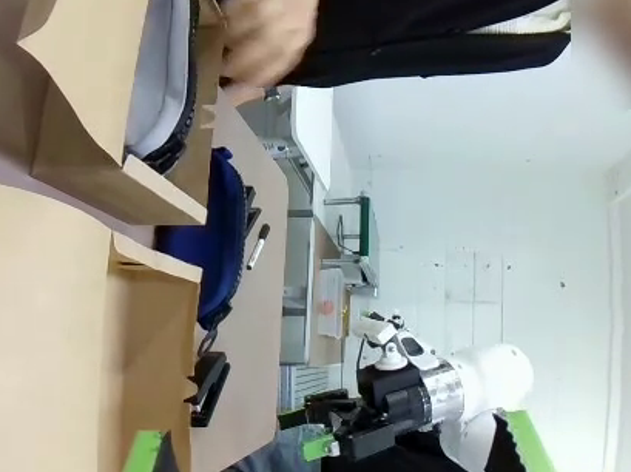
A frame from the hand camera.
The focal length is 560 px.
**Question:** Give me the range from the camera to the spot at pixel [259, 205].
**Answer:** 108 centimetres

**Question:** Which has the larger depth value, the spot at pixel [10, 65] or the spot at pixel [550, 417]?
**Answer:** The spot at pixel [550, 417]

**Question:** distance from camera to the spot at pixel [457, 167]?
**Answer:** 358 centimetres

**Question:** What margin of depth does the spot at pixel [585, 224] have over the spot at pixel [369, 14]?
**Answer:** 265 centimetres

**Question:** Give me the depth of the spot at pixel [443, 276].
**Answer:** 342 centimetres

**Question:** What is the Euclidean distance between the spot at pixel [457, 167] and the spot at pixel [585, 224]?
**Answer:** 93 centimetres

